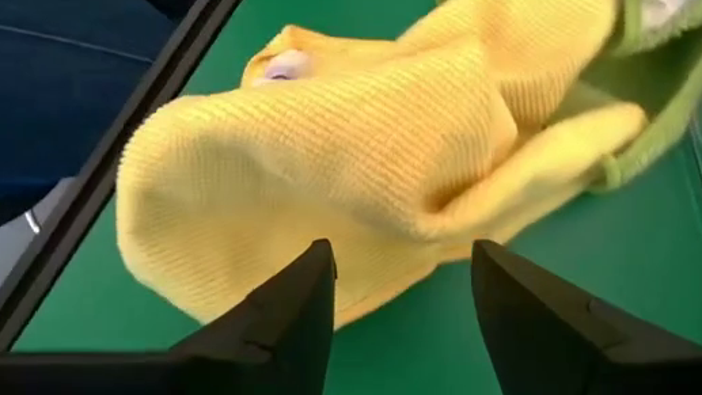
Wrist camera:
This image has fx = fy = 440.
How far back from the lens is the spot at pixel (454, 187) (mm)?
121 mm.

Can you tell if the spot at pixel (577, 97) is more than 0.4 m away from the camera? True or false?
False.

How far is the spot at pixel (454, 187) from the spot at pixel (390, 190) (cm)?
2.4 cm.

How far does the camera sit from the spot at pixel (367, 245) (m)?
0.137 m.

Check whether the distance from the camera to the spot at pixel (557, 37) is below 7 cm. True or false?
False.

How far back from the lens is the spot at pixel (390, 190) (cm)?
10.7 cm.

